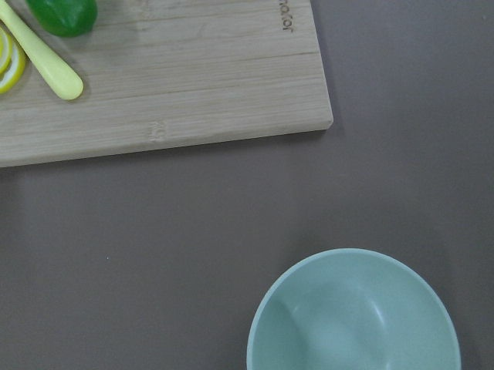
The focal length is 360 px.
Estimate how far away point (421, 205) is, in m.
0.299
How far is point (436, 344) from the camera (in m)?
0.241
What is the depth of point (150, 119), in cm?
28.2
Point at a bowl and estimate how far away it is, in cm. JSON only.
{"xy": [347, 308], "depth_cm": 27.9}
